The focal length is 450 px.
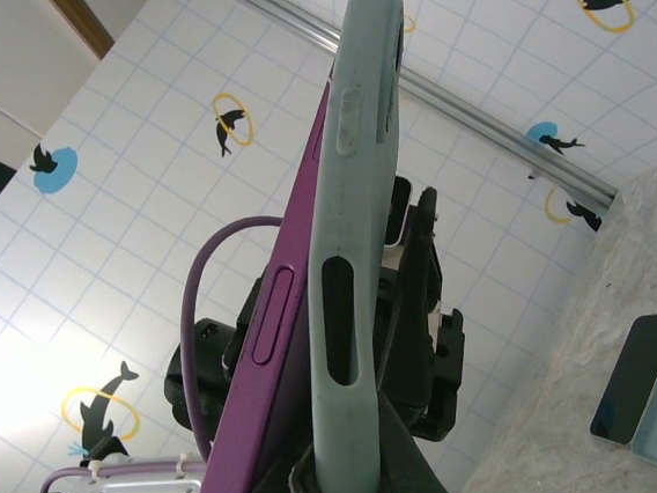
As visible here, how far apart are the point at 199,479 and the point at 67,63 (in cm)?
235.4

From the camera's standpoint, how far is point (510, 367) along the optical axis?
783mm

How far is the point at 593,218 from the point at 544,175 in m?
0.123

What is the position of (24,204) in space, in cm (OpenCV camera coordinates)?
(-54.5, -7.6, 81.9)

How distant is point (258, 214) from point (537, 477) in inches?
22.94

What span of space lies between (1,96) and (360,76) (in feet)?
7.862

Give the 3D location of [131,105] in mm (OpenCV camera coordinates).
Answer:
(-367, -262, 850)

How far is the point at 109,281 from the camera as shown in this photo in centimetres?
80.0

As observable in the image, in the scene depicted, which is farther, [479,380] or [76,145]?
[76,145]

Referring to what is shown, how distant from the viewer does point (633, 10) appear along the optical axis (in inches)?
20.07

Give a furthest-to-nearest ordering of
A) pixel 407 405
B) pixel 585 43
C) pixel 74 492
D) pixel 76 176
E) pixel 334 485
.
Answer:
pixel 76 176, pixel 585 43, pixel 74 492, pixel 407 405, pixel 334 485

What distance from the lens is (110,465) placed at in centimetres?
38.4

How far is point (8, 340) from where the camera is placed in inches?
30.85

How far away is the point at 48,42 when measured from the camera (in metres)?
1.994

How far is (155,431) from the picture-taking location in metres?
0.763

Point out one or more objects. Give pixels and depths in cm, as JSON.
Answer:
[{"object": "case", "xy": [353, 238], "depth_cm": 7.6}, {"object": "purple phone", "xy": [278, 319], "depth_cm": 8.8}]

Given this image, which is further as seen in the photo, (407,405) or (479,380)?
(479,380)

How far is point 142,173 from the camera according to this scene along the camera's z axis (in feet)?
2.726
